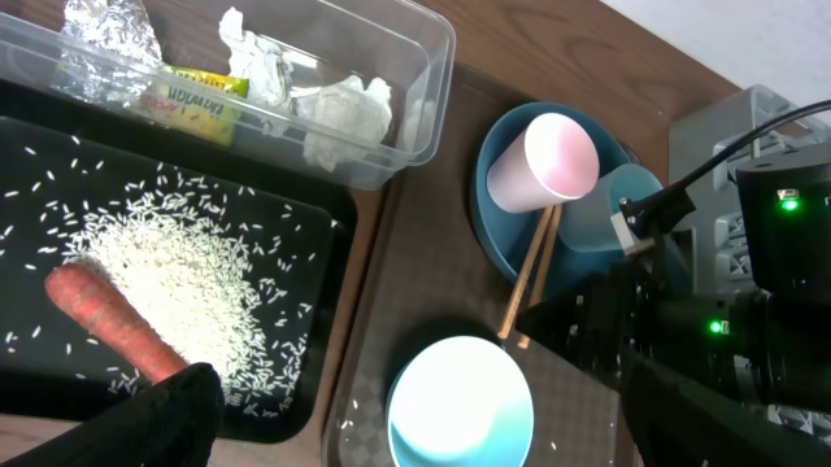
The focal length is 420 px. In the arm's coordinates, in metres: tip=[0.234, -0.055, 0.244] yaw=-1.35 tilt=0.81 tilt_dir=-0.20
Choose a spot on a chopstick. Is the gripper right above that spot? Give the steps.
Chopstick: at (549, 218)
Where the gripper would land: (286, 357)
Offset right in the picture ≈ 0.220 m
Offset up in the picture ≈ 0.126 m
Picture right, in the arm's axes = (cos(yaw), sin(yaw)) = (cos(-1.35), sin(-1.35)) = (0.219, -0.976)
Picture up, in the arm's axes = (-sin(yaw), cos(yaw)) = (0.976, 0.219)
Move = offset right × picture right + offset up × picture up = 0.220 × (0.219, -0.976) + 0.126 × (0.976, 0.219) = (0.171, -0.187) m
Target = tip + move = (0.234, -0.055) + (0.171, -0.187) = (0.405, -0.242) m
Distance to move = √(0.171² + (-0.187)²) = 0.253 m
Lined up (within 0.02 m)? 0.253 ≥ 0.02, so no
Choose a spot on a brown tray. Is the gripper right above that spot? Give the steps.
Brown tray: at (436, 291)
Where the gripper would land: (286, 357)
Offset right in the picture ≈ 0.125 m
Offset up in the picture ≈ 0.057 m
Picture right, in the arm's axes = (cos(yaw), sin(yaw)) = (cos(-1.35), sin(-1.35)) = (0.219, -0.976)
Picture up, in the arm's axes = (-sin(yaw), cos(yaw)) = (0.976, 0.219)
Move = offset right × picture right + offset up × picture up = 0.125 × (0.219, -0.976) + 0.057 × (0.976, 0.219) = (0.083, -0.110) m
Target = tip + move = (0.234, -0.055) + (0.083, -0.110) = (0.317, -0.165) m
Distance to move = √(0.083² + (-0.110)²) = 0.138 m
Lined up (within 0.02 m)? 0.138 ≥ 0.02, so no
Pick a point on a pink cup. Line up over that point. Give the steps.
Pink cup: at (543, 173)
Where the gripper would land: (286, 357)
Offset right in the picture ≈ 0.183 m
Offset up in the picture ≈ 0.150 m
Picture right, in the arm's axes = (cos(yaw), sin(yaw)) = (cos(-1.35), sin(-1.35)) = (0.219, -0.976)
Picture up, in the arm's axes = (-sin(yaw), cos(yaw)) = (0.976, 0.219)
Move = offset right × picture right + offset up × picture up = 0.183 × (0.219, -0.976) + 0.150 × (0.976, 0.219) = (0.186, -0.146) m
Target = tip + move = (0.234, -0.055) + (0.186, -0.146) = (0.420, -0.201) m
Distance to move = √(0.186² + (-0.146)²) = 0.236 m
Lined up to begin with (within 0.02 m)? 0.236 ≥ 0.02, so no
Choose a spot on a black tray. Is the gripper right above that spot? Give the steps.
Black tray: at (42, 118)
Where the gripper would land: (286, 357)
Offset right in the picture ≈ -0.180 m
Offset up in the picture ≈ 0.160 m
Picture right, in the arm's axes = (cos(yaw), sin(yaw)) = (cos(-1.35), sin(-1.35)) = (0.219, -0.976)
Picture up, in the arm's axes = (-sin(yaw), cos(yaw)) = (0.976, 0.219)
Move = offset right × picture right + offset up × picture up = -0.180 × (0.219, -0.976) + 0.160 × (0.976, 0.219) = (0.117, 0.211) m
Target = tip + move = (0.234, -0.055) + (0.117, 0.211) = (0.351, 0.156) m
Distance to move = √(0.117² + 0.211²) = 0.241 m
Lined up (within 0.02 m)? 0.241 ≥ 0.02, so no
